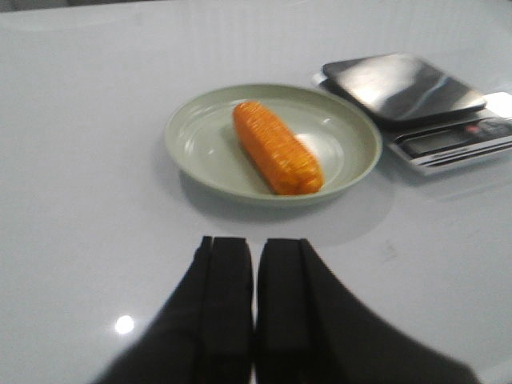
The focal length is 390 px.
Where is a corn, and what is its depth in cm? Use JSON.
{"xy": [289, 167], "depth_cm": 30.3}
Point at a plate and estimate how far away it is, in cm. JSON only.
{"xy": [330, 124], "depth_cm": 41.5}
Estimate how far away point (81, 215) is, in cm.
31.5
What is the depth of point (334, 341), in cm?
6.8
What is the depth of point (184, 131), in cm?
37.9
